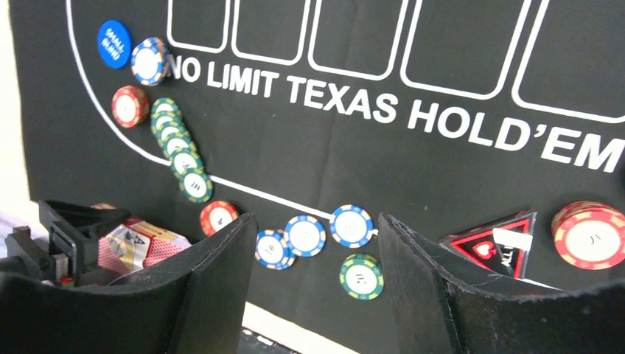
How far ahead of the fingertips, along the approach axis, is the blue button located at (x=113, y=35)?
26.7 cm
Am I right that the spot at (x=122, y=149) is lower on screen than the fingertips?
No
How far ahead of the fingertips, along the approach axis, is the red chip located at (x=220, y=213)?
11.5 cm
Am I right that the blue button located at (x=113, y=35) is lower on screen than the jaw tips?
No
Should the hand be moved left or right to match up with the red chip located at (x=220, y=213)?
Left
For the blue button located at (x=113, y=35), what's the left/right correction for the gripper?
Left 21.8 cm
